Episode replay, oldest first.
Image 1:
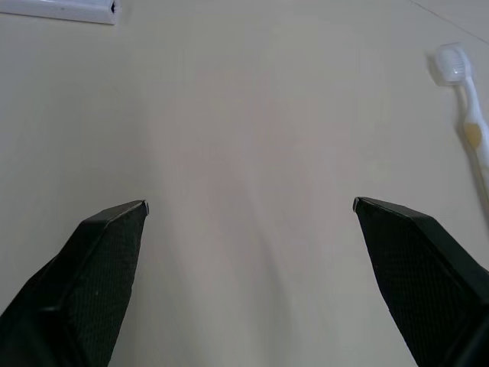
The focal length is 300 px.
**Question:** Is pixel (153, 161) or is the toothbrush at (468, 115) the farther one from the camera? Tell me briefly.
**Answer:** The toothbrush at (468, 115) is further away.

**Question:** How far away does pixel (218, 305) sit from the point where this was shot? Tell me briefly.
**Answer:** About 15.8 centimetres.

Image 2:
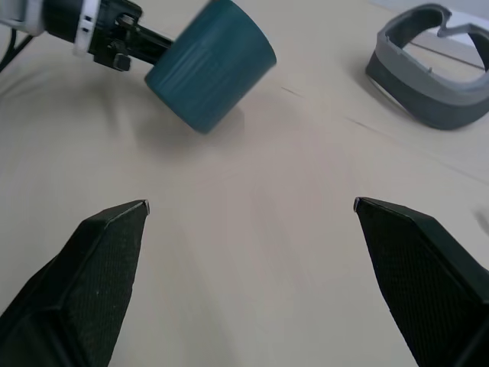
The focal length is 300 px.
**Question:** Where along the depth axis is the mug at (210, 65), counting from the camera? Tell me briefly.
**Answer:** 23.4 centimetres or so.

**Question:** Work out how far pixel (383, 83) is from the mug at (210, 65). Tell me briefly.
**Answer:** Roughly 24.4 centimetres in a straight line.

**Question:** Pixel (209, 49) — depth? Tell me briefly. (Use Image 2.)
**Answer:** Around 23.0 centimetres.

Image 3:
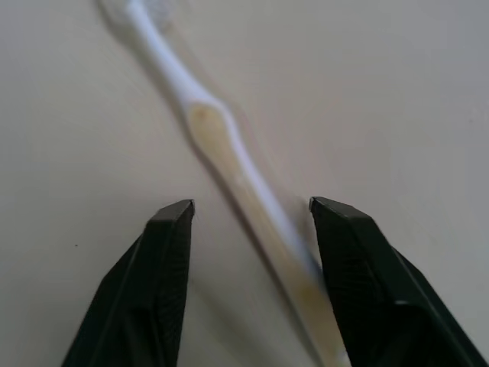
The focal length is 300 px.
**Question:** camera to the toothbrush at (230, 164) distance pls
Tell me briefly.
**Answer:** Roughly 10.1 centimetres.

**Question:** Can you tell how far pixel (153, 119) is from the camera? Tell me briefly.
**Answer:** About 10.8 centimetres.

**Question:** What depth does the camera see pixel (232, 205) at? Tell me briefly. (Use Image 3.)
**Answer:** About 10.0 centimetres from the camera.

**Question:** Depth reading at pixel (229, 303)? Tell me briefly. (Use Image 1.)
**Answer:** Its depth is about 16.0 centimetres.

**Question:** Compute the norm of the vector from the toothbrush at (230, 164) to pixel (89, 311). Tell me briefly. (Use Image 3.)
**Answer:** About 5.8 centimetres, straight-line.

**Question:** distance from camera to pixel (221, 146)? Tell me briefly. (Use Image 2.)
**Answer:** About 29.1 centimetres.

